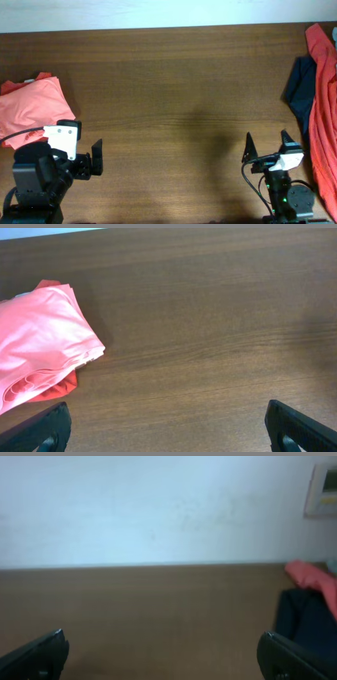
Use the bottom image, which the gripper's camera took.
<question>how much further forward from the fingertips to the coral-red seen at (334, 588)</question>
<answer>26.5 cm</answer>
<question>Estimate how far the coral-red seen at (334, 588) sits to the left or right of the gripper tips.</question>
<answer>Right: 32.4 cm</answer>
